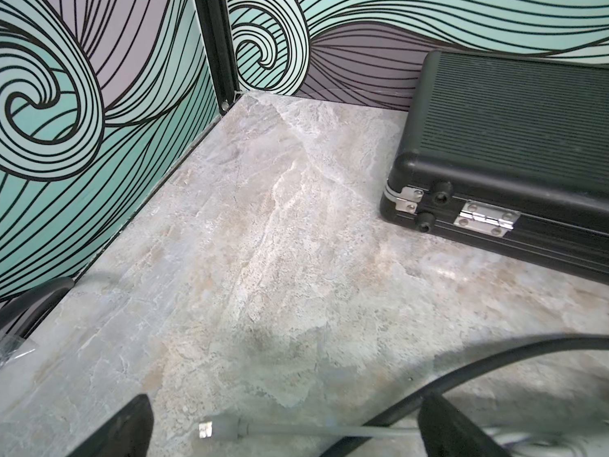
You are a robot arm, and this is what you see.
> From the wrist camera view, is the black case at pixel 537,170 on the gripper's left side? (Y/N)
N
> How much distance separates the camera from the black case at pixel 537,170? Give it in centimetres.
18.0 centimeters
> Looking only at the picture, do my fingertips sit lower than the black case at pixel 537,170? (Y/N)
Y
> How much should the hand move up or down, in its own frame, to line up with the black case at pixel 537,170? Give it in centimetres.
up 4.7 centimeters
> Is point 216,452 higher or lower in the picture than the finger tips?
lower
